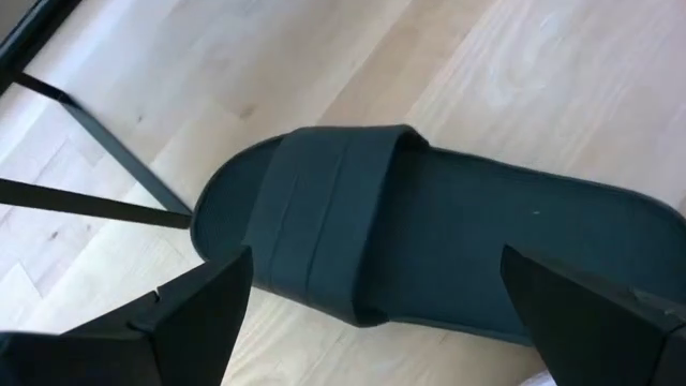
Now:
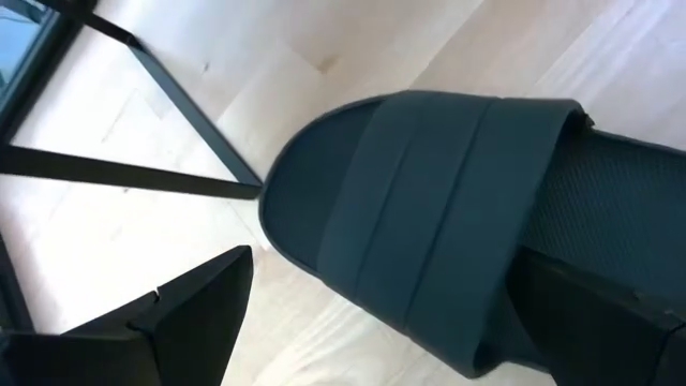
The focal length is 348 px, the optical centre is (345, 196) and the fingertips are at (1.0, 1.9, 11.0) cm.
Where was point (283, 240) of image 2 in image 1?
[212, 253]
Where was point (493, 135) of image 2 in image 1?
[355, 153]
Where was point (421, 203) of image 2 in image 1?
[311, 204]
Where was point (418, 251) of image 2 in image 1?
[311, 237]
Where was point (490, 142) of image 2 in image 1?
[353, 157]
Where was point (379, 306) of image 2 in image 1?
[287, 284]
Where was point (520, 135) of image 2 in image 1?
[371, 150]
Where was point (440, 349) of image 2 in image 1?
[331, 307]
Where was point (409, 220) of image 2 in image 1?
[304, 217]
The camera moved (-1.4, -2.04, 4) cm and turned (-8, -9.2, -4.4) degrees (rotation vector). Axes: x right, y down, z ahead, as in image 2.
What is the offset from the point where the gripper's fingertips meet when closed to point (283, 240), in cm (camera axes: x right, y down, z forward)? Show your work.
Match in image 1: (212, 253)
Lens distortion: small
Corrected for the turn = (212, 253) rotated by (8, 9.2, 4.4) degrees = (272, 195)
Shift in y = 195 - 240 = -45 px
Pixels from centre = 195 - 196 = -1 px
Depth = (focal length * move down - pixels from centre * move ahead) / shift = (348 * (-2.04) - (-1) * 4) / (-45) = (-709.92 - (-4)) / (-45) = -705.92 / (-45) = 15.7 cm
Right of the camera = (x - centre x) * depth / focal length = (283 - 345) * 15.7 / 348 = -2.8 cm
Down from the camera = (y - centre y) * depth / focal length = (240 - 196) * 15.7 / 348 = 2.0 cm
Offset = (right, down, depth) - fingertips = (-2.8, 2.0, 15.7) - (1.0, 1.9, 11.0) = (-3.8, 0.1, 4.7) cm
Between the fingers? no
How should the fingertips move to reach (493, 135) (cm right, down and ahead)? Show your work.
Match in image 1: (355, 153)
Lens distortion: small
Corrected for the turn = (355, 153) rotated by (8, 9.2, 4.4) degrees = (418, 104)
Shift in x = 418 - 493 = -75 px
Pixels from centre = 418 - 345 = 73 px
Depth = (focal length * move right - pixels from centre * move ahead) / shift = (348 * (-1.4) - 73 * 4) / (-75) = (-487.2 - 292) / (-75) = -779.2 / (-75) = 10.4 cm
Right of the camera = (x - centre x) * depth / focal length = (493 - 345) * 10.4 / 348 = 4.4 cm
Down from the camera = (y - centre y) * depth / focal length = (135 - 196) * 10.4 / 348 = -1.8 cm
Offset = (right, down, depth) - fingertips = (4.4, -1.8, 10.4) - (1.0, 1.9, 11.0) = (3.4, -3.7, -0.6) cm
Between the fingers? no
